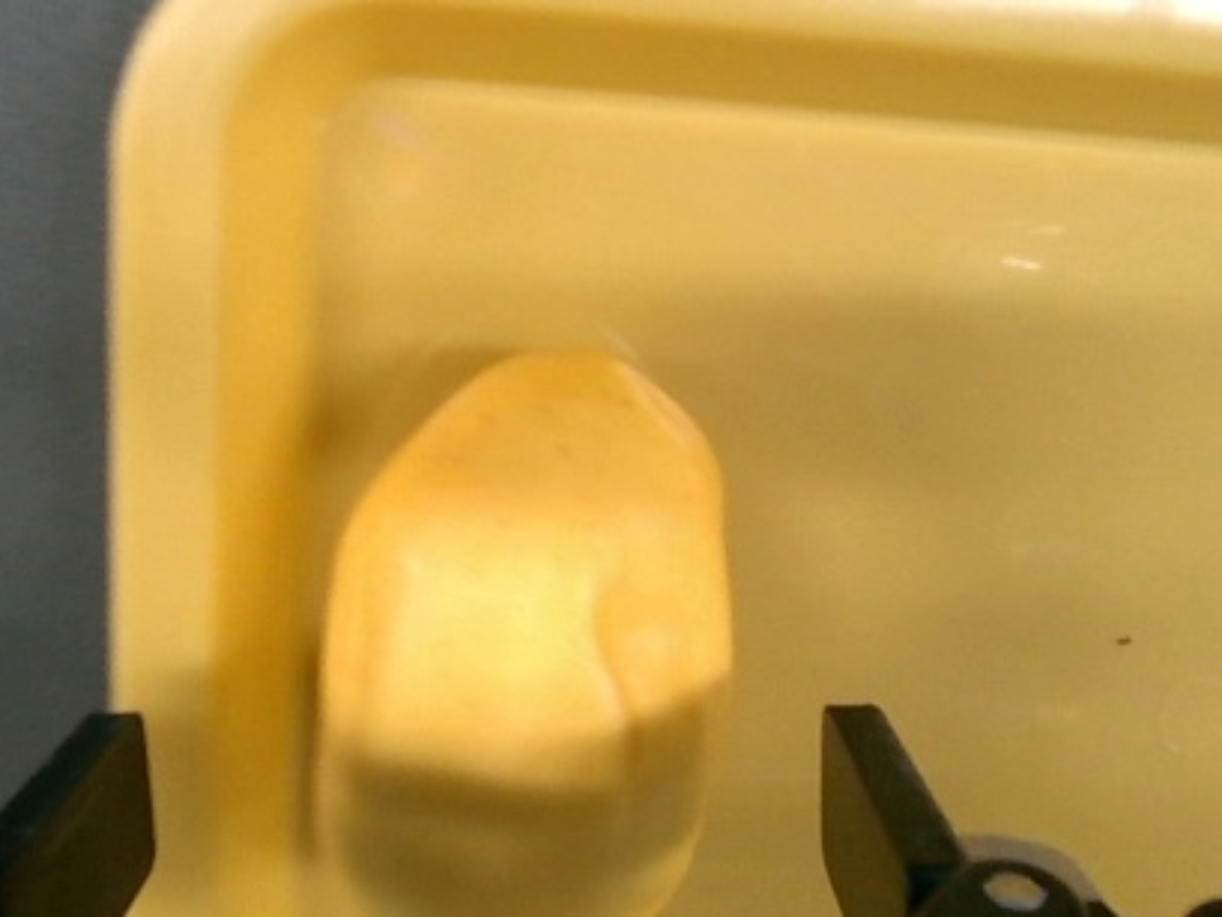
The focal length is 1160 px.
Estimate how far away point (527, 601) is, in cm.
15.7
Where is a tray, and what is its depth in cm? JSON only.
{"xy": [1032, 309], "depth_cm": 20.0}
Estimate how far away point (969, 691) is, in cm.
21.4
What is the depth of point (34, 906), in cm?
11.9
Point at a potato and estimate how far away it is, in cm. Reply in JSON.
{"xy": [533, 664], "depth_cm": 15.8}
